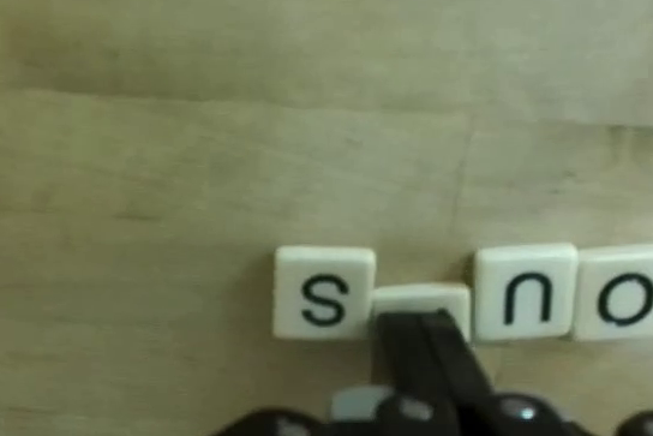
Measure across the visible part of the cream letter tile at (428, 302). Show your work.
Physical size ≈ 1.9 cm
Edge pixels: (377, 288), (470, 314)
Apparent size = √((470 - 377)² + (314 - 288)²) = 97 px
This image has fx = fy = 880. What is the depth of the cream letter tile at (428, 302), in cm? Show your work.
Distance = focal length · physical size / apparent size = 880 · 1.9 / 97 = 17.2 cm
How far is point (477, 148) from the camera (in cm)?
15.7
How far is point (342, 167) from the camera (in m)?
0.158
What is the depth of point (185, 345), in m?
0.177
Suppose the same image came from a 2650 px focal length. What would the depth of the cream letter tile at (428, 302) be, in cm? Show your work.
Distance = focal length · physical size / apparent size = 2650 · 1.9 / 97 = 51.9 cm
